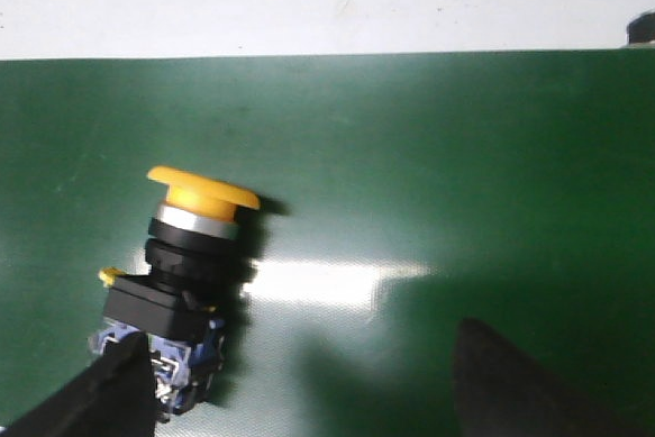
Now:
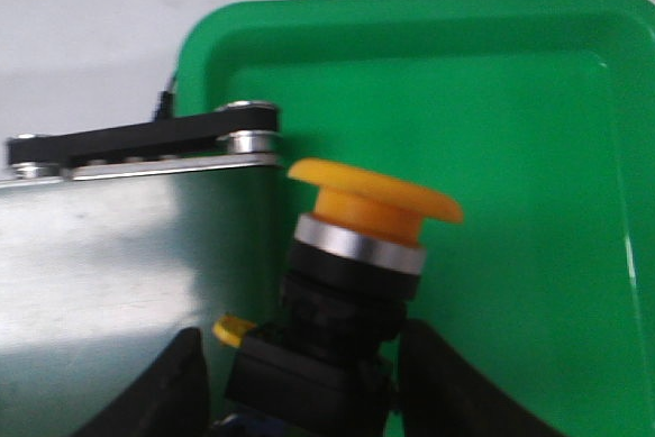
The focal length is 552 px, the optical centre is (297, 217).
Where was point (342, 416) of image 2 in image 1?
moved
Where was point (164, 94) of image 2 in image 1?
out of view
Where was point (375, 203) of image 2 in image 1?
moved
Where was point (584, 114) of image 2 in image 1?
out of view
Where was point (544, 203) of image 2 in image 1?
out of view
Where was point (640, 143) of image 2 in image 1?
out of view
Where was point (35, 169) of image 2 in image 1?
out of view
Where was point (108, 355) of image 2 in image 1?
out of view
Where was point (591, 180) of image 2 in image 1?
out of view
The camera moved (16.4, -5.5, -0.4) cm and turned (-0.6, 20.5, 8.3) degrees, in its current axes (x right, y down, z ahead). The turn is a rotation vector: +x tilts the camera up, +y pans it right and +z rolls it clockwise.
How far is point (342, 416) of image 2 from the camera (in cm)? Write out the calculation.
Match in image 1: it moved, so can't triangulate
Depth by eye ≈ 9.6 cm
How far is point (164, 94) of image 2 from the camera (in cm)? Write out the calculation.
Match in image 1: out of view, so can't triangulate
Depth by eye ≈ 27.9 cm
